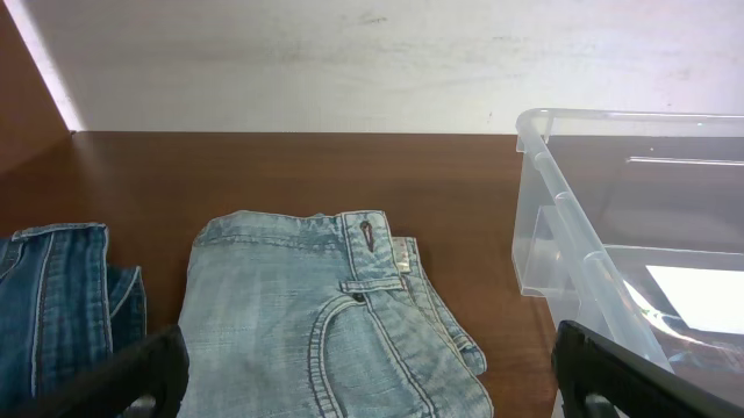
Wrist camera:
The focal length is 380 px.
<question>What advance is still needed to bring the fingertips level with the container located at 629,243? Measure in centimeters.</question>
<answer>about 24.3 centimeters</answer>
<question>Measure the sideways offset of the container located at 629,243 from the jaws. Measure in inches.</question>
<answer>right 9.8 inches</answer>
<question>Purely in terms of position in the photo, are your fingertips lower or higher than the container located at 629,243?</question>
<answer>lower</answer>
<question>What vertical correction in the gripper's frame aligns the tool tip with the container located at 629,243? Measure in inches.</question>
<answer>down 4.6 inches</answer>
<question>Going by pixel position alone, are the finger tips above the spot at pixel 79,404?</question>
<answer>yes</answer>
